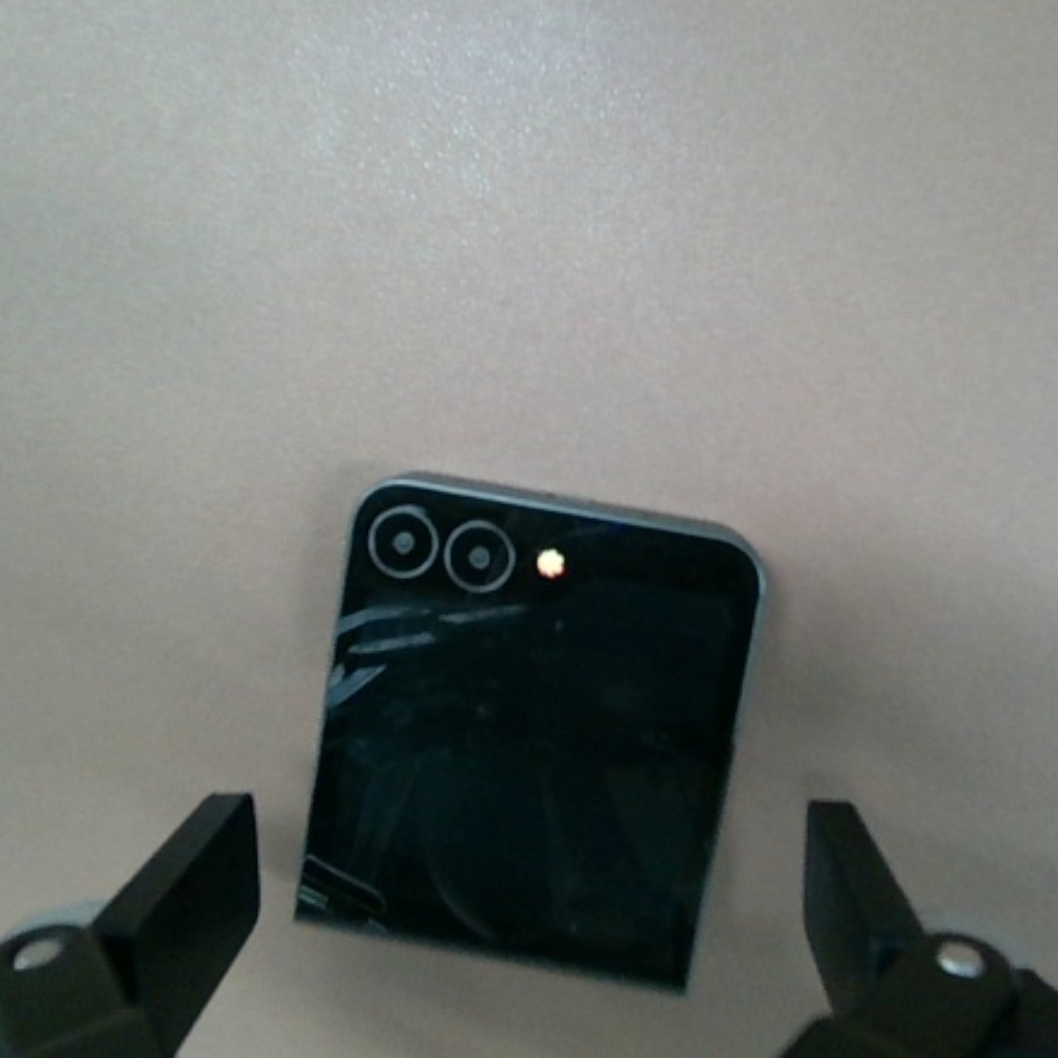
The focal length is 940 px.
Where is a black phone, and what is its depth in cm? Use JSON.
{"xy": [543, 649], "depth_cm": 16.2}
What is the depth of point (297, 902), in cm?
16.9
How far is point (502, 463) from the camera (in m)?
0.172
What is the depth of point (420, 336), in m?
0.171
